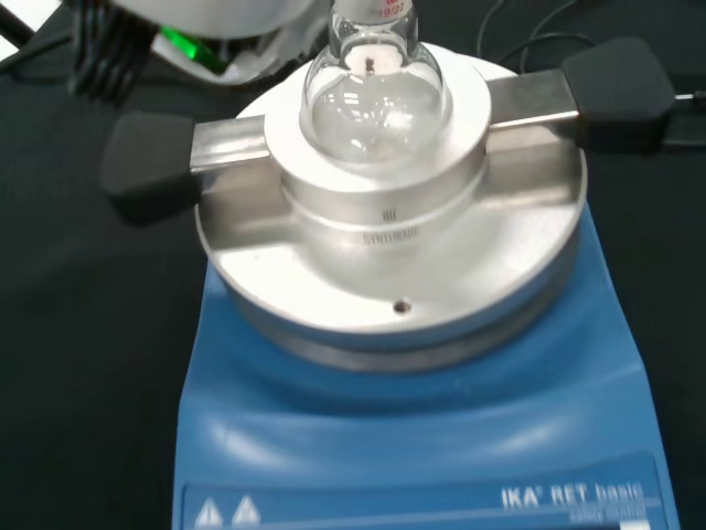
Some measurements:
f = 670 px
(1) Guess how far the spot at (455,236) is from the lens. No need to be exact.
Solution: It's 23cm away.
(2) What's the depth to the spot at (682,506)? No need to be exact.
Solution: Its depth is about 25cm.
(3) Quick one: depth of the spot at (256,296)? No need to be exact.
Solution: About 24cm.
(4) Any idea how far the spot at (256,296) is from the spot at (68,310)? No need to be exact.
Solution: Roughly 15cm in a straight line.
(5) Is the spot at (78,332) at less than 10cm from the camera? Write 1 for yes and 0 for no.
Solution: 0
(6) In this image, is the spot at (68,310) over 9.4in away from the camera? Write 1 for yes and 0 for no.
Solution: 1
